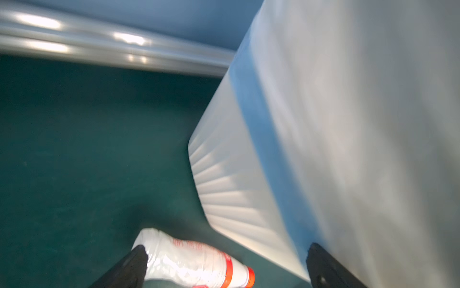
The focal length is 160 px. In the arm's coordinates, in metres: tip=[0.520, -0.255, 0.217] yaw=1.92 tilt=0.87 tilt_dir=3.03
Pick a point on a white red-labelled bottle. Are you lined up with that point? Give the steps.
White red-labelled bottle: at (190, 263)
Spot straight below the gripper: (168, 222)
Error right in the image ≈ 0.026 m
Error up in the image ≈ -0.046 m
Image right, in the arm's axes = (cos(yaw), sin(yaw)) = (cos(1.92), sin(1.92)) = (-0.342, 0.940)
Image up, in the arm's axes = (-sin(yaw), cos(yaw)) = (-0.940, -0.342)
Move = error right * image right + error up * image up = 0.026 * (-0.342, 0.940) + (-0.046) * (-0.940, -0.342) = (0.034, 0.040) m
Target = tip + move = (0.520, -0.255) + (0.034, 0.040) = (0.554, -0.215) m
Length of the move = sqrt(0.034^2 + 0.040^2) = 0.052 m
Lined up (within 0.02 m)? 0.052 >= 0.02, so no
